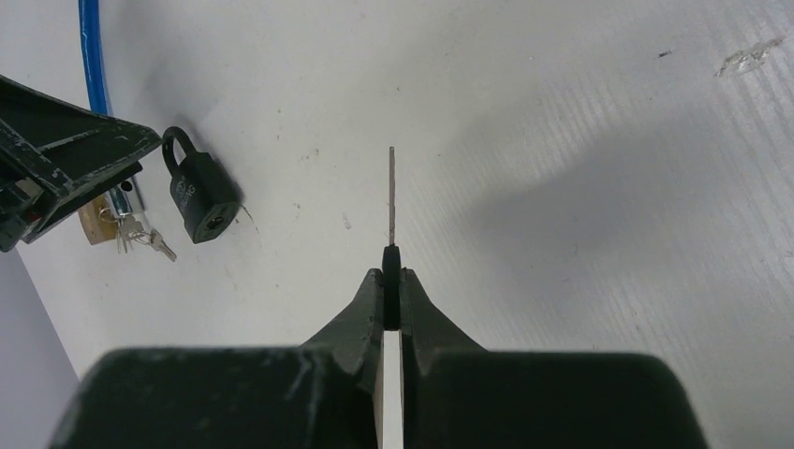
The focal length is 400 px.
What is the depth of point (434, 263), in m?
0.222
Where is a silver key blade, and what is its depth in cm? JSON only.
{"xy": [155, 238], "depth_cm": 39.2}
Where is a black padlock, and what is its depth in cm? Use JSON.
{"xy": [205, 195], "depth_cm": 28.2}
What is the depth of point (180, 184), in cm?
28.9
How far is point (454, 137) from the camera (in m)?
0.199
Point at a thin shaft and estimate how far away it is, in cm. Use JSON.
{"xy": [392, 210], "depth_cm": 22.4}
